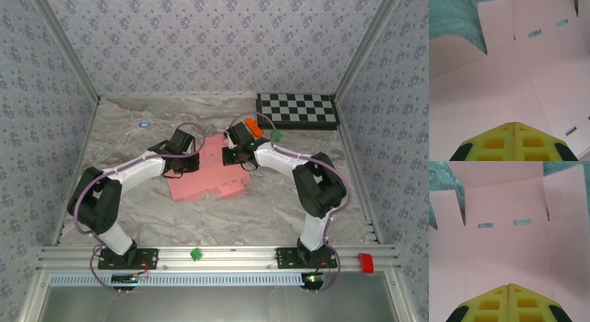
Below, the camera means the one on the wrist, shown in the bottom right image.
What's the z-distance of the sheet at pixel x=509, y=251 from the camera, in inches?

6.0 in.

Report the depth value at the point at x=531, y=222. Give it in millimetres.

148 mm.

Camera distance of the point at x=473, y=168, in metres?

0.151 m.

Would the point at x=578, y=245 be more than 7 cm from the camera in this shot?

Yep.

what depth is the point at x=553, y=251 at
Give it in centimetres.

14.0 cm.

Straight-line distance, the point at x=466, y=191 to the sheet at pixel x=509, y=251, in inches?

3.9 in.

